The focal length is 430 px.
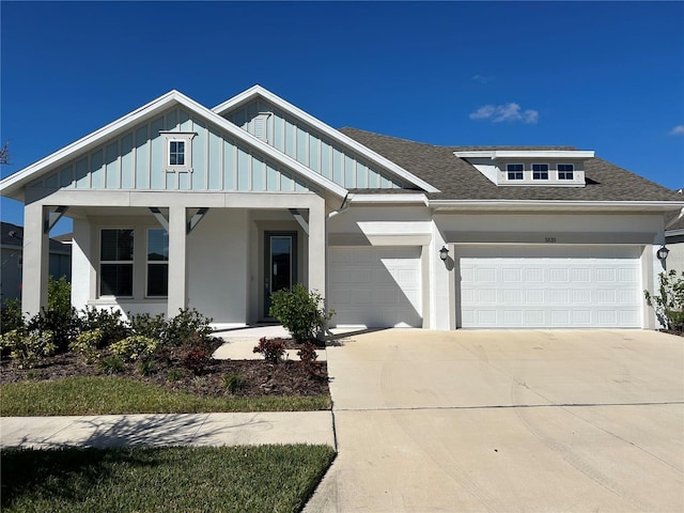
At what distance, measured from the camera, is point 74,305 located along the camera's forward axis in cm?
1152

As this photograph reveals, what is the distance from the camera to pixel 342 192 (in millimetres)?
9711

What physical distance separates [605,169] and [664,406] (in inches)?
432

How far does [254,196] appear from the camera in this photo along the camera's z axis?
9.66 m

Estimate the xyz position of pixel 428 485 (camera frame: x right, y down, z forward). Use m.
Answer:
(0.73, 1.94, 3.68)

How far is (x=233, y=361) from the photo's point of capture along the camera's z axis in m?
7.73

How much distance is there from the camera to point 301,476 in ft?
12.1

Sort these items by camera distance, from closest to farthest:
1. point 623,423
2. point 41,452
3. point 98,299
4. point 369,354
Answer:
point 41,452, point 623,423, point 369,354, point 98,299

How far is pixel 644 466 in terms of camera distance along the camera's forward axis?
409 centimetres

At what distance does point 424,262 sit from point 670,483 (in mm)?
8393

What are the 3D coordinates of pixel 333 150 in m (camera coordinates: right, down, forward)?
(-0.24, -3.14, 12.84)

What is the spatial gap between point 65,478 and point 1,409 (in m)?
2.62

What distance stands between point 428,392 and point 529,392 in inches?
58.9

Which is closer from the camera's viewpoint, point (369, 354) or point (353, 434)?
point (353, 434)

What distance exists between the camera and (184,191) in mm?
9531

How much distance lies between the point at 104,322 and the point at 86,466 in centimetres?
567

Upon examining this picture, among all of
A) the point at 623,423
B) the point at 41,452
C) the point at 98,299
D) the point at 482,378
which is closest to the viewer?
the point at 41,452

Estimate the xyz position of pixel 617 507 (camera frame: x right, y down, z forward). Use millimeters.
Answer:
(2144, 1953, 3385)

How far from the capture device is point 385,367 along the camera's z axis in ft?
25.8

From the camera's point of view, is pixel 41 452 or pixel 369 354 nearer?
pixel 41 452

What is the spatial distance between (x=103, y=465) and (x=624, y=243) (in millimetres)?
12900

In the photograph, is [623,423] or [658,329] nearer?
[623,423]

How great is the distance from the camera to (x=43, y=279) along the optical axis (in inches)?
365
